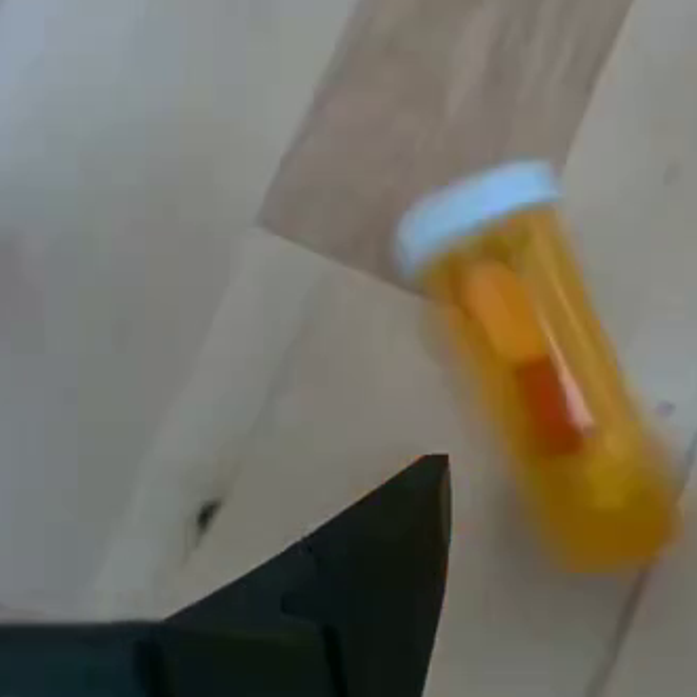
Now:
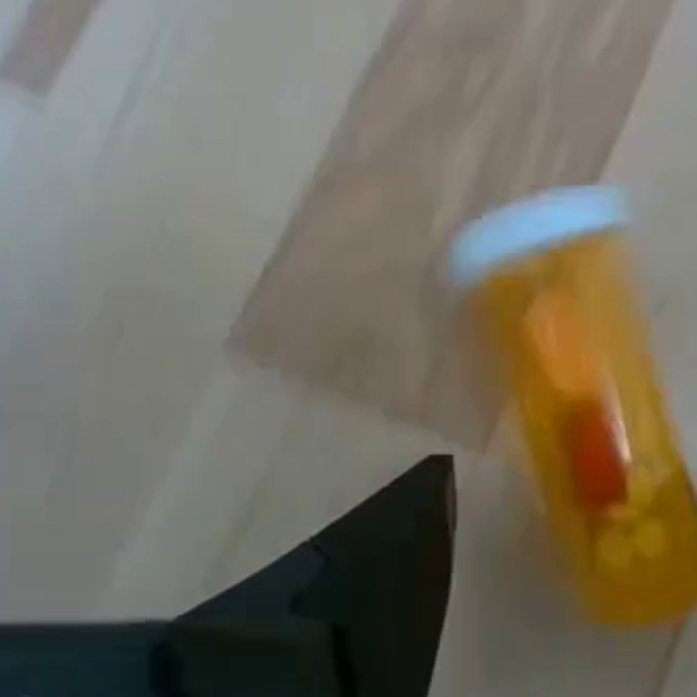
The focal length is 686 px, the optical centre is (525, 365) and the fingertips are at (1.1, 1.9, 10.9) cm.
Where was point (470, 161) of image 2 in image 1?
[480, 48]
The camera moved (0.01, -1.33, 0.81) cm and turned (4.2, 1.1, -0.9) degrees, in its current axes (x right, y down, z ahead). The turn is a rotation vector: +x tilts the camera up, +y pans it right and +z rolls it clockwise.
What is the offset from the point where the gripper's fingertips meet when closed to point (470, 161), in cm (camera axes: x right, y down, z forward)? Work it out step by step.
Same point in image 1: (480, 48)
Lens distortion: small
Corrected for the turn = (480, 48) rotated by (-4.2, -1.1, 0.9) degrees = (473, 106)
Shift in y = 106 - 161 = -55 px
Pixels from centre = 106 - 365 = -259 px
Depth = (focal length × move down - pixels from centre × move ahead) / shift = (686 × (-1.33) - (-259) × 0.81) / (-55) = (-912.38 - (-209.79)) / (-55) = -702.59 / (-55) = 12.8 cm
Right of the camera = (x - centre x) × depth / focal length = (470 - 525) × 12.8 / 686 = -1.0 cm
Down from the camera = (y - centre y) × depth / focal length = (161 - 365) × 12.8 / 686 = -3.8 cm
Offset = (right, down, depth) - fingertips = (-1.0, -3.8, 12.8) - (1.1, 1.9, 10.9) = (-2.1, -5.7, 1.9) cm
Between the fingers? no
